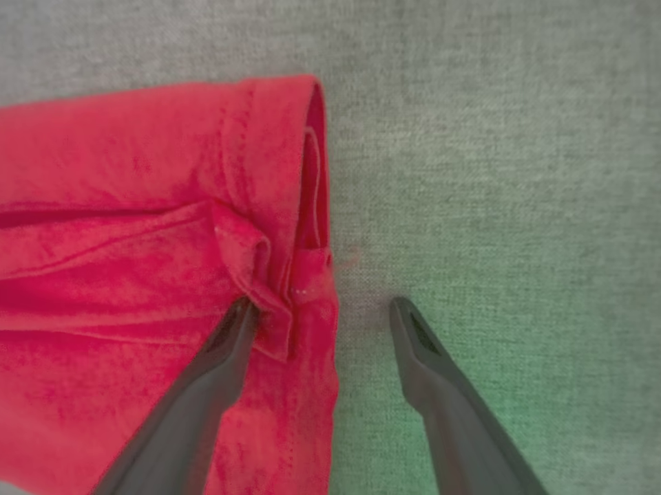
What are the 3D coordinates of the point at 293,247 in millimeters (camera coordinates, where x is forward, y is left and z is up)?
(90, 10, 0)

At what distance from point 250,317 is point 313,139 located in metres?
0.049

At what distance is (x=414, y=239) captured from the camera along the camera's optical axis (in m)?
0.093

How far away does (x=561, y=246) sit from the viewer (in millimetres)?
89

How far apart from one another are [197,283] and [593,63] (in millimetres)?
117

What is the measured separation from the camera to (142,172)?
0.088m

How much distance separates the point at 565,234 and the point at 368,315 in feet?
0.181

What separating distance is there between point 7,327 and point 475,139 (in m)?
0.152

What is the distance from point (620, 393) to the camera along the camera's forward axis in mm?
94

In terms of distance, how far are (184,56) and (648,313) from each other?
0.142m

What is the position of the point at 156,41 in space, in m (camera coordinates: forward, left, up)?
(0.092, 0.048, 0.058)

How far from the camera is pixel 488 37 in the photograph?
8.5 cm

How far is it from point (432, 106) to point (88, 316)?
116 millimetres

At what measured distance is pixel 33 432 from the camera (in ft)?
0.361

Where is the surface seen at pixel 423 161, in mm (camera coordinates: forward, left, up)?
(90, -24, 22)

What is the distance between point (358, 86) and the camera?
0.292 ft

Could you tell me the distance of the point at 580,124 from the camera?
0.085 m

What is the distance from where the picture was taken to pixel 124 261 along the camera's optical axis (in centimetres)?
9.6
